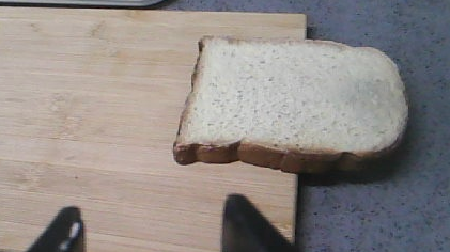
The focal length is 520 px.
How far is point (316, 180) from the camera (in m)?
0.333
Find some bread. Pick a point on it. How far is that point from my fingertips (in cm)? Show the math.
Where the fingertips would meet: pixel (160, 240), depth ≈ 11.7 cm
Bread: pixel (306, 106), depth ≈ 33.5 cm
Ahead = object depth - fingertip depth = 33.5 - 11.7 = 21.8 cm
Right of the fingertips ≈ 9.8 cm
Down from the fingertips ≈ -2.6 cm
Total distance = sqrt(ahead^2 + right^2 + down^2) = sqrt(21.8^2 + 9.8^2 + (-2.6)^2) = 24.0 cm
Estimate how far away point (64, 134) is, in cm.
37.1
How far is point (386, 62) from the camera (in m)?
0.352
